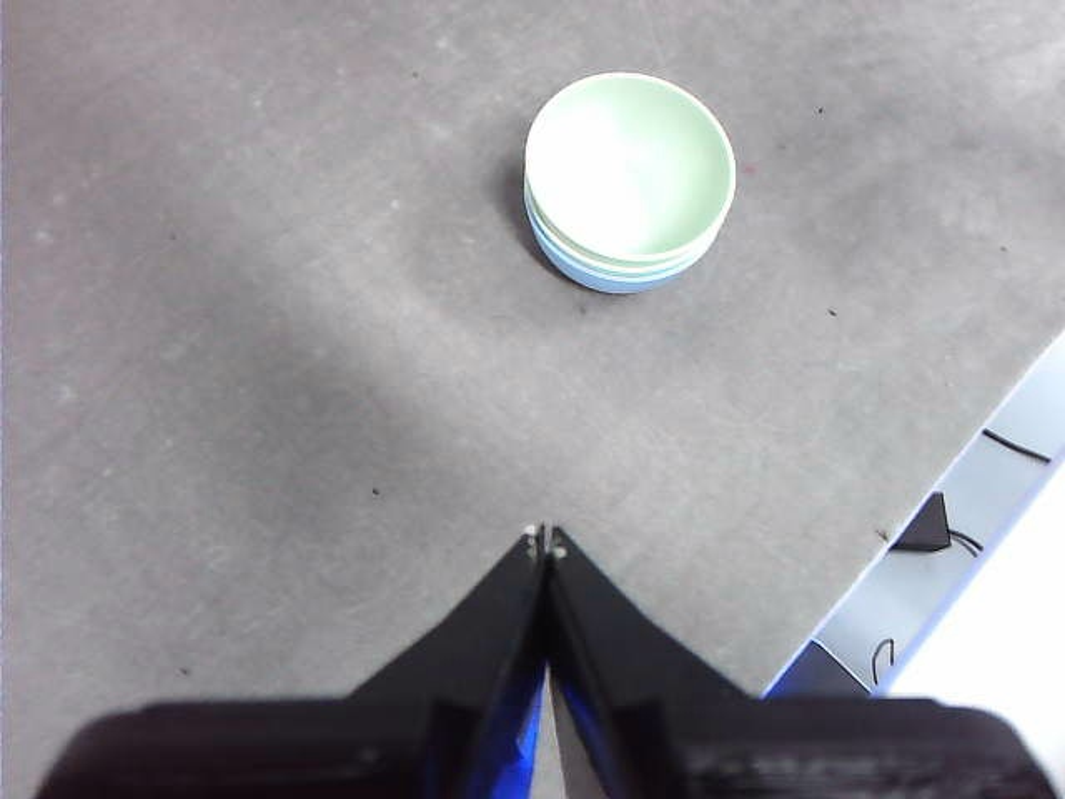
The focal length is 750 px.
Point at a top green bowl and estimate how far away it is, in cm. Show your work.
Pixel: (629, 165)
Edges: (526, 168), (734, 168)
Apparent span = 734 - 526 = 208 px
Real span: about 14.9 cm
Depth = focal length * real span / apparent span = 750 * 14.9 / 208 = 53.7 cm
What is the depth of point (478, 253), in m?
0.557
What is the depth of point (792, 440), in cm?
52.0
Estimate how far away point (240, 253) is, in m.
0.545
